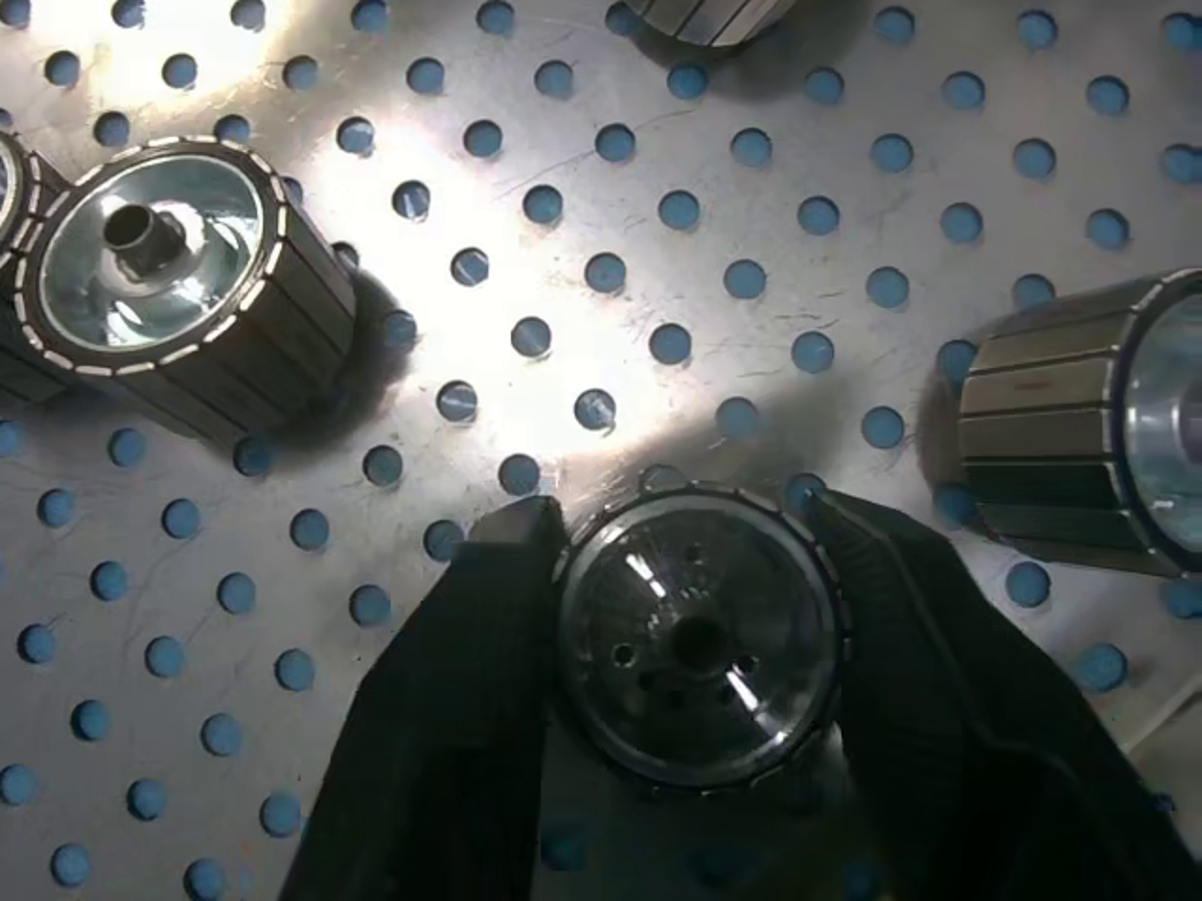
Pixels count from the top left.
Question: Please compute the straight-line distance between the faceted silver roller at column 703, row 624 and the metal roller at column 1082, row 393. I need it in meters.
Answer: Somewhere around 0.054 m.

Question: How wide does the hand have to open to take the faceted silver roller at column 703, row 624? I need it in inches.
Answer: roughly 1.4 in

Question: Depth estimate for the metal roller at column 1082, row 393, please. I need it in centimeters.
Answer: I'd estimate 8.8 cm.

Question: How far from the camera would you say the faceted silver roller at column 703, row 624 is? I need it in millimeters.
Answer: Looks like 89 mm.

